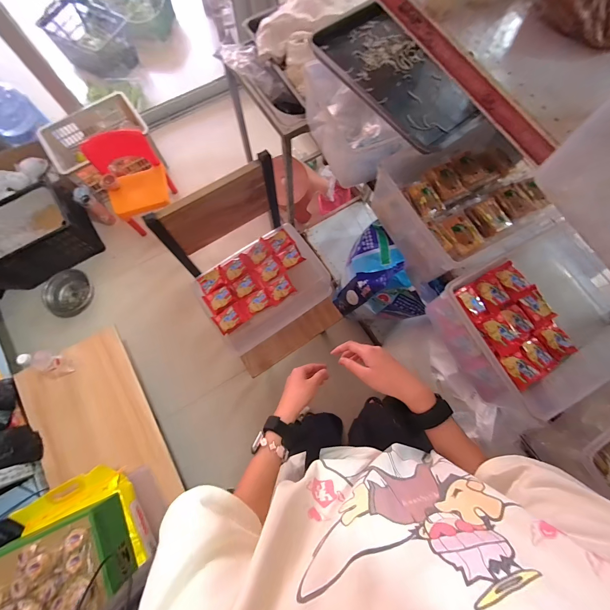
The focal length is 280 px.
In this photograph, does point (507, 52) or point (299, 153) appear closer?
point (507, 52)

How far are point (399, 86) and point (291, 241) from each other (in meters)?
0.489

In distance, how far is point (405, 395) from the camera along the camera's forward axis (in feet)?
1.401

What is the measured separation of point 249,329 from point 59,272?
108.0 cm

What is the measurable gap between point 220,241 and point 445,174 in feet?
3.331

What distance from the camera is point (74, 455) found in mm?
1025

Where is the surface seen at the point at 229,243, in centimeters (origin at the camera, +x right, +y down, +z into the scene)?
(-37.1, -30.3, 139.7)

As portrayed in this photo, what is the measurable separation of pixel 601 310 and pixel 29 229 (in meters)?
2.265

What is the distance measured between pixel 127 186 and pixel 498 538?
163.1 centimetres

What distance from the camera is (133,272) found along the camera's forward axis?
59.03 inches

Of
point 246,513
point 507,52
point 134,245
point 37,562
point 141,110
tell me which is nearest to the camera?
point 246,513

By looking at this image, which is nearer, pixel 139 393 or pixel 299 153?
pixel 139 393

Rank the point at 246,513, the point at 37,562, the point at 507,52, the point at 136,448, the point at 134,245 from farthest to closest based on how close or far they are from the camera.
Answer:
the point at 134,245
the point at 136,448
the point at 37,562
the point at 507,52
the point at 246,513

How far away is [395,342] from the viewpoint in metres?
1.102

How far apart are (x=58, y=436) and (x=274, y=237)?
107.2cm

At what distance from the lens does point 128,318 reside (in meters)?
1.446

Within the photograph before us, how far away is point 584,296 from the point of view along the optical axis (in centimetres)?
71.8

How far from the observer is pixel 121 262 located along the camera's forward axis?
1.484 m

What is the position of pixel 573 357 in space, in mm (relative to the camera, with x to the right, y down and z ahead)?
(633, 124, 670)

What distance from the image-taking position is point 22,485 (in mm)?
977

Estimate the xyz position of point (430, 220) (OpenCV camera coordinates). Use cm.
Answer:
(29.1, -19.5, 65.8)

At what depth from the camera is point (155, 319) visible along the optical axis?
149.5 centimetres

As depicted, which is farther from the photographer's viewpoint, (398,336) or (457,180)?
(398,336)
